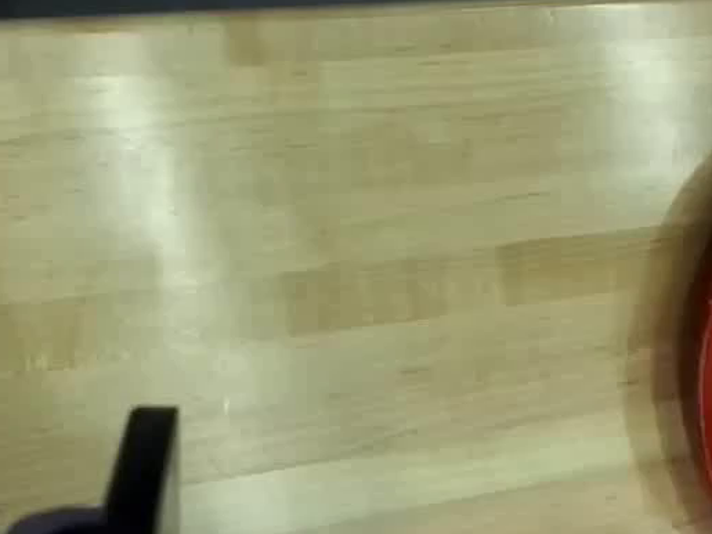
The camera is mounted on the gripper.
How far away from the viewer does pixel x=137, y=85 sit?

Its depth is about 14.6 inches.

How far into the scene is pixel x=252, y=320, counting from the camera?

Estimated at 15.5 inches.

What distance is there between pixel x=137, y=85 and pixel x=539, y=338?

Looks like 7.9 inches.

depth from camera for pixel x=266, y=125

I'd estimate 15.4 inches.

